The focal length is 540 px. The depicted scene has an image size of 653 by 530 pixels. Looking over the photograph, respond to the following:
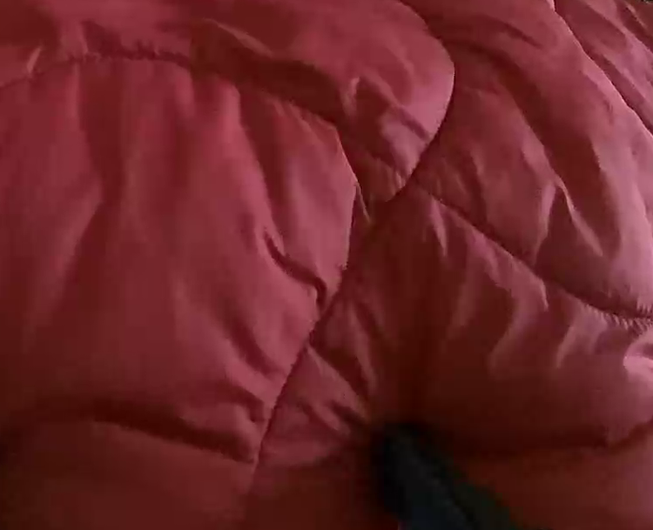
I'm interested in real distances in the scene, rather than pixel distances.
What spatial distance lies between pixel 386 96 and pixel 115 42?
0.223 feet

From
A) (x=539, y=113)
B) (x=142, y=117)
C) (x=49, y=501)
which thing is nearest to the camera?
(x=49, y=501)

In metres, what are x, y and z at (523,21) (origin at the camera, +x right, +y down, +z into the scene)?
(0.075, -0.083, 0.168)

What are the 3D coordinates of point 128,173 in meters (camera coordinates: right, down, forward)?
(-0.038, -0.018, 0.099)

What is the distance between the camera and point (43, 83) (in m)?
0.11

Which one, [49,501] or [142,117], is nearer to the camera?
[49,501]

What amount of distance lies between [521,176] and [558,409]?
5.1 centimetres

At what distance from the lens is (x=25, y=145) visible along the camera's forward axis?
0.10m

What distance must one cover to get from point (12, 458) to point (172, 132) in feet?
0.24

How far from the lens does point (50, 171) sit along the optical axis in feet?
0.32

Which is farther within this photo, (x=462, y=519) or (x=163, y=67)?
(x=163, y=67)

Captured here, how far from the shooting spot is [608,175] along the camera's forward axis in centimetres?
12.3

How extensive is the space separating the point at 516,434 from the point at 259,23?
12.3 centimetres

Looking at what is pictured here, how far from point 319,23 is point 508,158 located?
0.07 m

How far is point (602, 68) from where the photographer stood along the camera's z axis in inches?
6.54

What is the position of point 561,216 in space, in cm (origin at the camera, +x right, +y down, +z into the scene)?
(5.5, -1.1, 11.5)

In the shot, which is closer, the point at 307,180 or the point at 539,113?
the point at 307,180

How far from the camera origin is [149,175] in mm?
100

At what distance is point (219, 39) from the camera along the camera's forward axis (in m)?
0.13

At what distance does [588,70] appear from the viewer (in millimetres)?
155

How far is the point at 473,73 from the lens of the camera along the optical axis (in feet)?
0.46

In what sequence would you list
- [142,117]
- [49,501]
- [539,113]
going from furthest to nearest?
1. [539,113]
2. [142,117]
3. [49,501]
